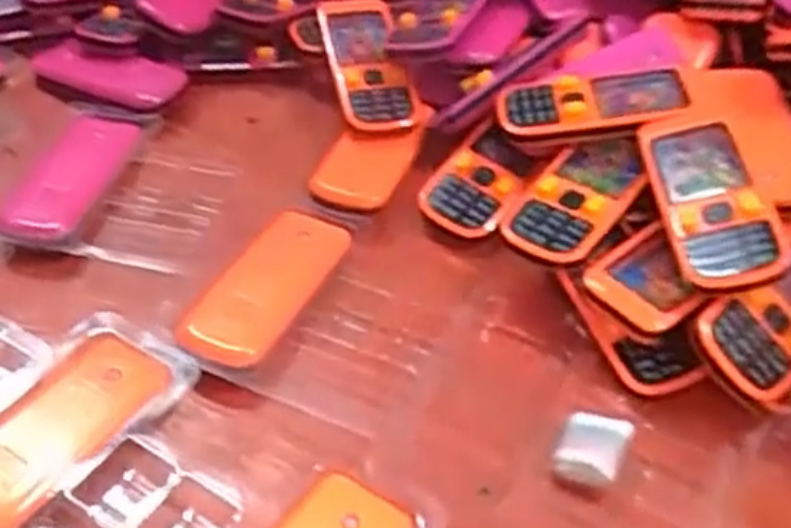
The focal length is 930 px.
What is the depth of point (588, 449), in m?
0.38
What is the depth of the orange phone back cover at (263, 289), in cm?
45.3
